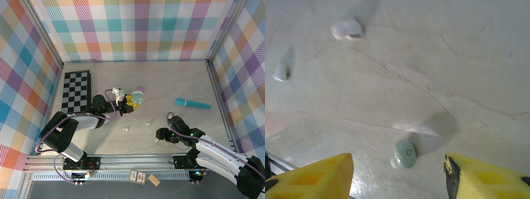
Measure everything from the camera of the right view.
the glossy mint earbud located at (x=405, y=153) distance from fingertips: 2.6cm.
